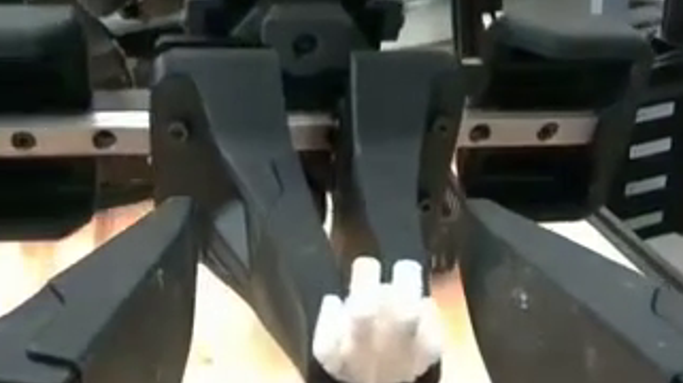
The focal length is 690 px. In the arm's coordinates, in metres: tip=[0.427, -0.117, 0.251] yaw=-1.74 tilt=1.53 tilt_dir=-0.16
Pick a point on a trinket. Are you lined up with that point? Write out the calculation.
Trinket: at (375, 337)
Going straight down, the gripper lands at: (339, 294)
Offset right in the picture ≈ 0.004 m
Offset up in the picture ≈ -0.007 m
Picture right, in the arm's axes = (cos(yaw), sin(yaw)) = (cos(-1.74), sin(-1.74)) = (-0.168, -0.986)
Picture up, in the arm's axes = (-sin(yaw), cos(yaw)) = (0.986, -0.168)
Move = offset right × picture right + offset up × picture up = 0.004 × (-0.168, -0.986) + (-0.007) × (0.986, -0.168) = (-0.008, -0.003) m
Target = tip + move = (0.427, -0.117) + (-0.008, -0.003) = (0.419, -0.120) m
Length of the move = √((-0.008)² + (-0.003)²) = 0.009 m
Lined up (within 0.02 m)? 0.009 < 0.02, so yes
